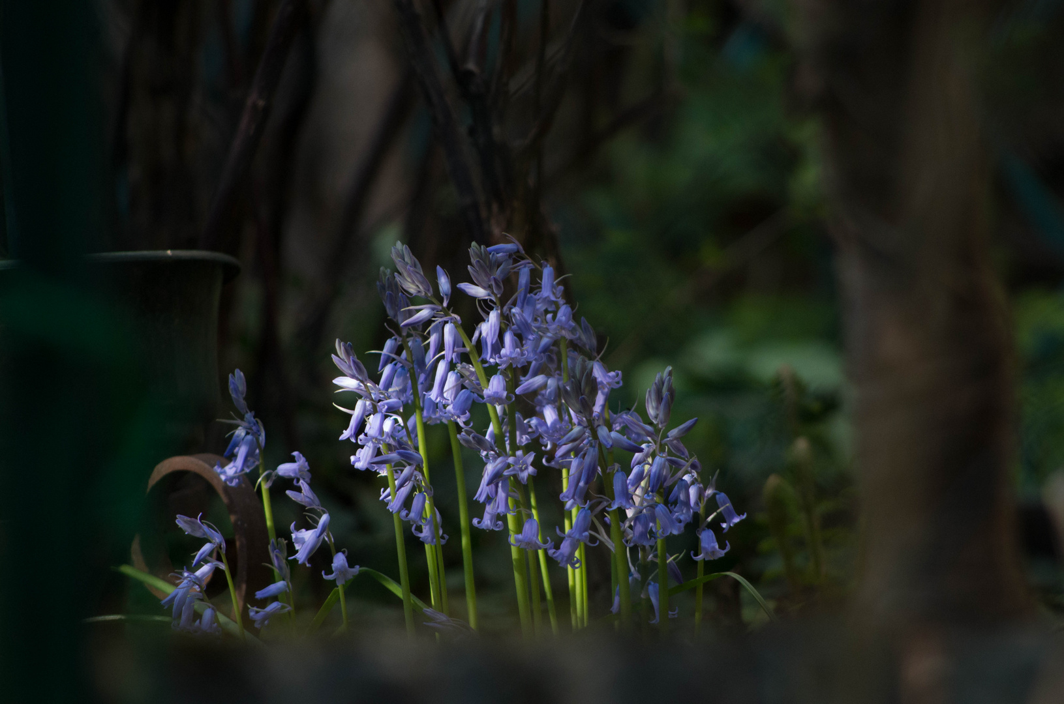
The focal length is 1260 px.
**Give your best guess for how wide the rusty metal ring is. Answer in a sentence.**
To grasp the rusty metal ring, the gripper must open about 106 mm.

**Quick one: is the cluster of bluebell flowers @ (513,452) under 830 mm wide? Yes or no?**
yes

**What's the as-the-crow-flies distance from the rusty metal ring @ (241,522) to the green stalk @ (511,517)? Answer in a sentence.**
As the crow flies, the rusty metal ring @ (241,522) to the green stalk @ (511,517) is 228 mm.

